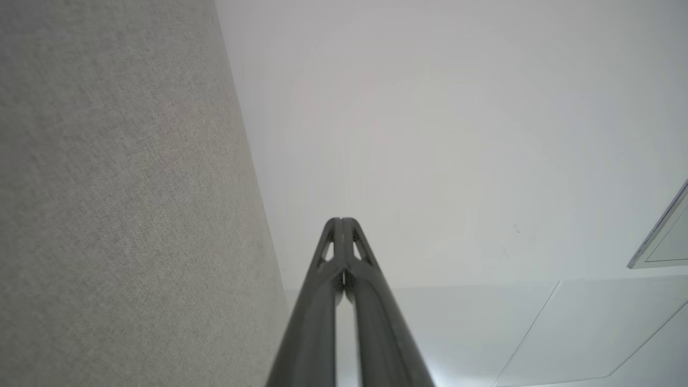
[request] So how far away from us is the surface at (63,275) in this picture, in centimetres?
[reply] 12.9 centimetres.
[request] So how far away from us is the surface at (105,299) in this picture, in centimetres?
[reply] 15.1 centimetres.
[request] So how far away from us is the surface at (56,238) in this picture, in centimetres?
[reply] 12.6 centimetres.
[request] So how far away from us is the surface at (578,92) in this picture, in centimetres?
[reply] 46.6 centimetres.
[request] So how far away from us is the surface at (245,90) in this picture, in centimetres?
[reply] 53.6 centimetres.
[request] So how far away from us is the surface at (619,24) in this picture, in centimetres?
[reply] 40.3 centimetres.
